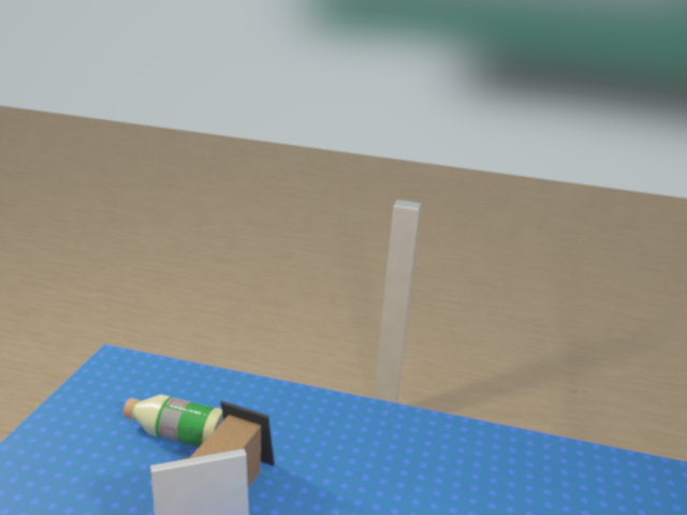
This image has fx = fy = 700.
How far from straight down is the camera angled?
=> Around 65°.
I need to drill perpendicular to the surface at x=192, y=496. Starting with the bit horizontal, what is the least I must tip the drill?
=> Around 13°.
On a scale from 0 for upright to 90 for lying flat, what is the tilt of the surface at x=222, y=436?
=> Around 90°.
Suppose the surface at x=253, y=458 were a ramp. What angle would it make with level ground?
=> Around 90°.
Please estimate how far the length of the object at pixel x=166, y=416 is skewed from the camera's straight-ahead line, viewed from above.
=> Around 76°.
